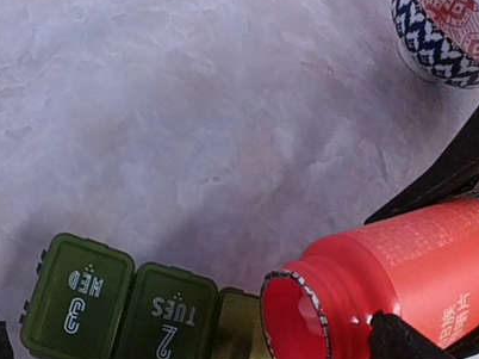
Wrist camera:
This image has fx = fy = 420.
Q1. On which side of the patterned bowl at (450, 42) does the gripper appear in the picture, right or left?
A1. Left

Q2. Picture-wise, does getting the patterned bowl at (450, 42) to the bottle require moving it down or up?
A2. Down

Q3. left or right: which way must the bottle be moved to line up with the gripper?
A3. Left

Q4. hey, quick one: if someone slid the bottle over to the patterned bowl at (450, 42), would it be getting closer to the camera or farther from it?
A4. Farther

